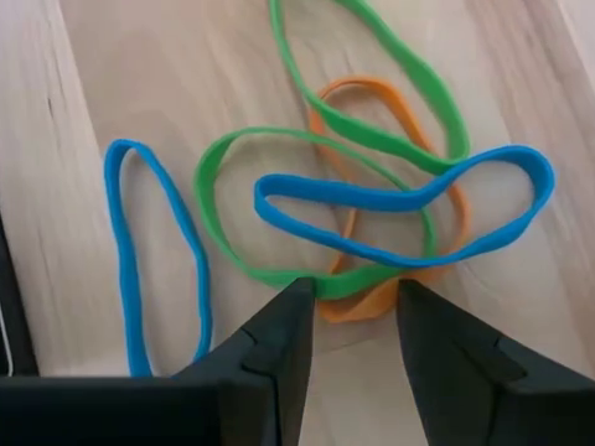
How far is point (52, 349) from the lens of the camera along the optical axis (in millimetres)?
126

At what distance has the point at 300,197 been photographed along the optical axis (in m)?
0.105

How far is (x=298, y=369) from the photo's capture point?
0.074 metres

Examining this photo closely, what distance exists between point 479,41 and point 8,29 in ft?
0.471

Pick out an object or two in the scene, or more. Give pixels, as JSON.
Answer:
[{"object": "blue band", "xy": [401, 197]}, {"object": "orange band", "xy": [350, 301]}, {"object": "green band", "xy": [233, 146]}]

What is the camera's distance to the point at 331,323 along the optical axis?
0.339 feet

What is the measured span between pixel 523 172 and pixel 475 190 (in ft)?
0.038

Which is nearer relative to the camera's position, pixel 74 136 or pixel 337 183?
pixel 337 183

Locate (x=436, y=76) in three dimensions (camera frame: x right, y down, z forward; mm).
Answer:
(34, -36, 96)

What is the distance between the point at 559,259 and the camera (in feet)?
0.294

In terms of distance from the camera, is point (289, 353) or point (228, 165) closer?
point (289, 353)

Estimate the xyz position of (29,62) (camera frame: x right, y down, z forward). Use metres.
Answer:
(-0.084, -0.051, 0.131)

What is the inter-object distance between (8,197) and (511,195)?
14.8 cm

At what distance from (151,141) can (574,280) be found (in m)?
0.117

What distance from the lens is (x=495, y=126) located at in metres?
0.094

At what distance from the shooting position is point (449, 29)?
9.7 centimetres

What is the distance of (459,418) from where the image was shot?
0.069 meters

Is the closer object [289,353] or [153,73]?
[289,353]
